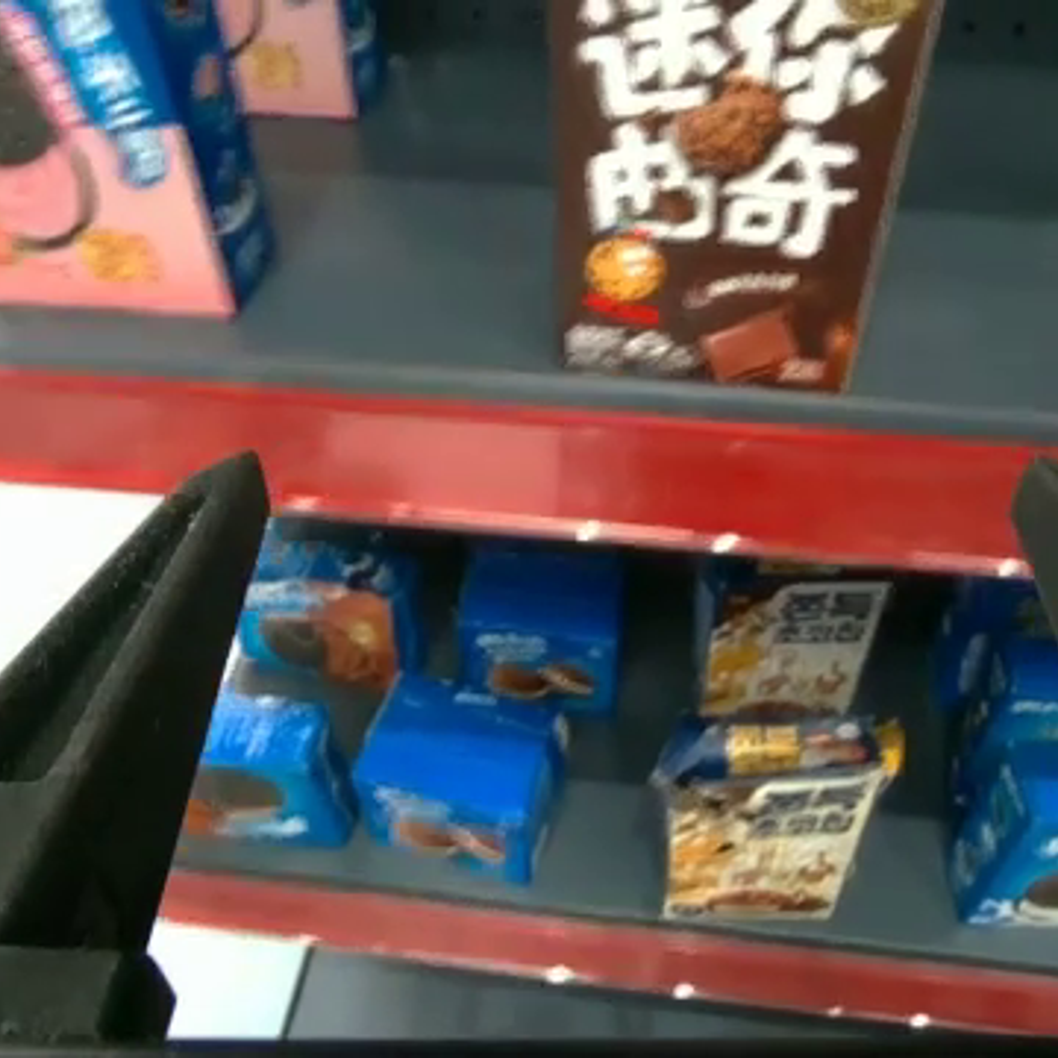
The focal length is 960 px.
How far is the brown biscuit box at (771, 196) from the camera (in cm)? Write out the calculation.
True size ~ 8.6 cm
Opposite edges: (562, 196), (894, 196)
Size in pixels = 894 - 562 = 332 px
Distance = focal length * true size / size in pixels = 960 * 8.6 / 332 = 24.9 cm
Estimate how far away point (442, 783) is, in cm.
54.3
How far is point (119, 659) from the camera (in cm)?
9.3
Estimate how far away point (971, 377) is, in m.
0.281
